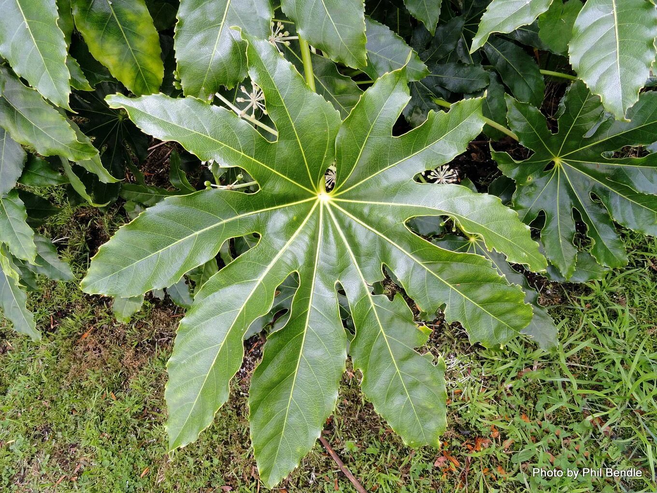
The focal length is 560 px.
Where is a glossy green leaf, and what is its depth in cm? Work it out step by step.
Position in the image: (503, 267)
Edges: (453, 235), (558, 341)
Apparent size = √((558 - 453)² + (341 - 235)²) = 149 px
Real size ≈ 13.8 cm
Depth = focal length · real size / apparent size = 560 · 13.8 / 149 = 51.9 cm
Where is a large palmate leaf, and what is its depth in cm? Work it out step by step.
Position in the image: (315, 257)
Edges: (102, 247), (542, 267)
Apparent size = √((542 - 102)² + (267 - 247)²) = 440 px
Real size ≈ 28.5 cm
Depth = focal length · real size / apparent size = 560 · 28.5 / 440 = 36.3 cm
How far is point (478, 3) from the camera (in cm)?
49.8
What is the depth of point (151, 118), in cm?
33.7
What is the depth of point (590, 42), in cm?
33.2
